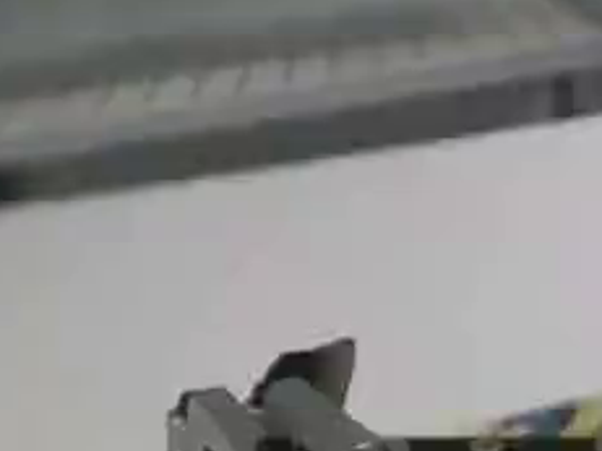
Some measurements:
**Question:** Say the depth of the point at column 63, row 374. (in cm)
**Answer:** 42.9 centimeters, roughly.

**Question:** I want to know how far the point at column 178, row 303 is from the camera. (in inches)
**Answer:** About 18.5 inches from the camera.

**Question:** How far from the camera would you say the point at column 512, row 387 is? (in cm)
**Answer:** About 34.7 centimeters from the camera.

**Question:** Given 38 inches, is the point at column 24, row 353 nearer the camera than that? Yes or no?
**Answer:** yes

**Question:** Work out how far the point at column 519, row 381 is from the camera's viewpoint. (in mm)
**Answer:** Depth: 349 millimeters.

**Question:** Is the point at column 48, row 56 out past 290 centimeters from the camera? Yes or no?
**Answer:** no

